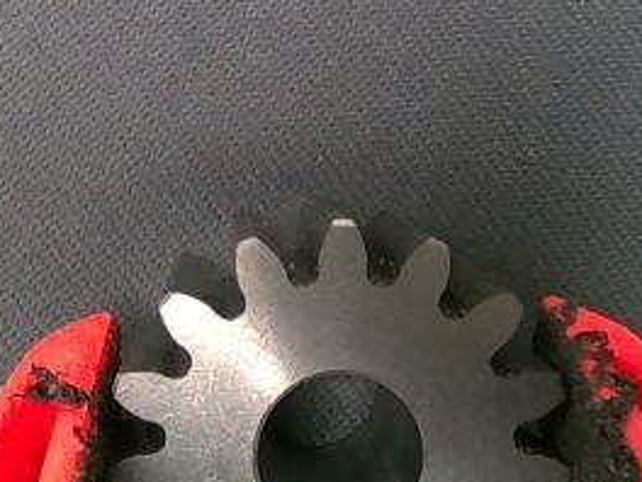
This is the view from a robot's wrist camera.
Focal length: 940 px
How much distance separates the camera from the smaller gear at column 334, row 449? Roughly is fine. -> 10 centimetres
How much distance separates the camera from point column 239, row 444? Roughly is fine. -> 8 centimetres
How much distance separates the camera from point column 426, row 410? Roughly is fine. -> 9 centimetres
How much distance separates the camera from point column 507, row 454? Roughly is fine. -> 9 centimetres
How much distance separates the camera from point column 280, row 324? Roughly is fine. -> 8 centimetres
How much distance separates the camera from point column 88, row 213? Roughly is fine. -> 10 centimetres
